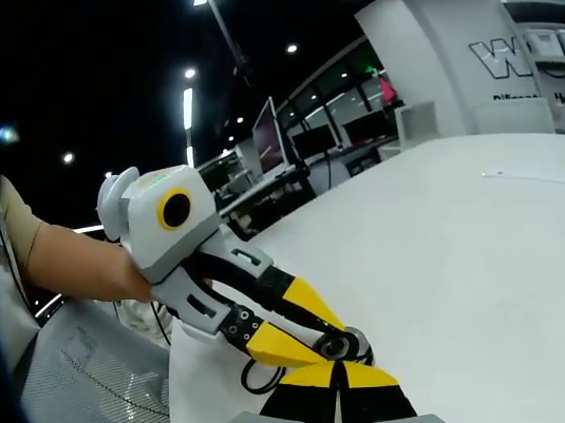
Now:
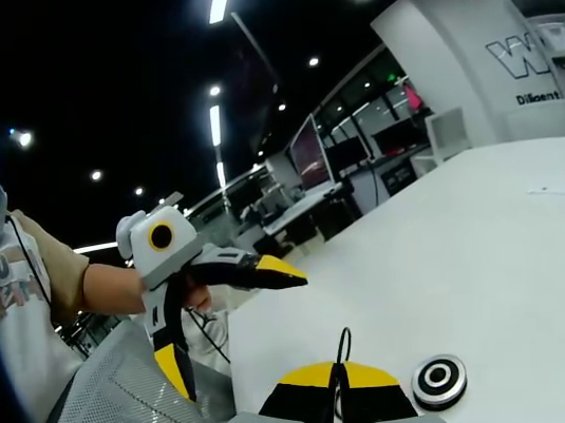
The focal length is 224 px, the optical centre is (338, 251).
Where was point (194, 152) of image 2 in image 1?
[165, 135]
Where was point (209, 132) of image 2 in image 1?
[181, 116]
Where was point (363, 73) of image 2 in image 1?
[341, 63]
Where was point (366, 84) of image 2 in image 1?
[343, 75]
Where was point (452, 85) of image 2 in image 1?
[428, 80]
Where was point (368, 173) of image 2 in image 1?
[333, 161]
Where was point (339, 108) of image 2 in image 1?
[313, 96]
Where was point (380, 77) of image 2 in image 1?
[358, 68]
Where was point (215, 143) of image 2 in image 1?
[186, 127]
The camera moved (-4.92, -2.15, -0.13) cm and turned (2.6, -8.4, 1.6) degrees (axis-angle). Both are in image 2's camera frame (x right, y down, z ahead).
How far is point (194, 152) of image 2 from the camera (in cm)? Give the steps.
In image 1: (165, 135)
Lens distortion: too large to triangulate
Estimated depth ≈ 280.1 cm
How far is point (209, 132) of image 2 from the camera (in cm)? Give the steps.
In image 1: (181, 116)
Lens distortion: too large to triangulate
Estimated depth ≈ 260.9 cm
